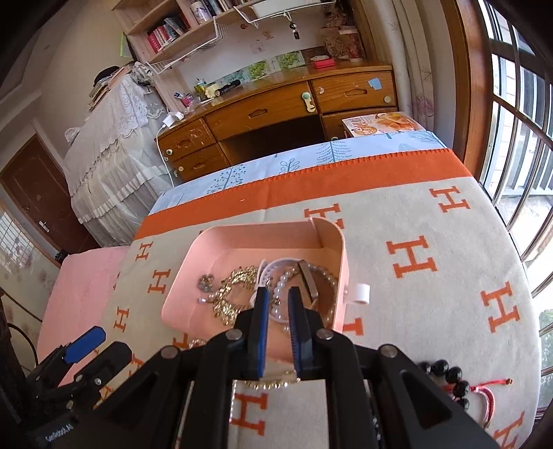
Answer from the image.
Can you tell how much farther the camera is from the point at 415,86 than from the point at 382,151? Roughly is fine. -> approximately 22 centimeters
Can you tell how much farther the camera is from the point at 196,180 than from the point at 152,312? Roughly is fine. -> approximately 21 centimeters
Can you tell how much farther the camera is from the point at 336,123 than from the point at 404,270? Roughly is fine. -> approximately 59 centimeters
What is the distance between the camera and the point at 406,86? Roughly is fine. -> approximately 54 centimeters
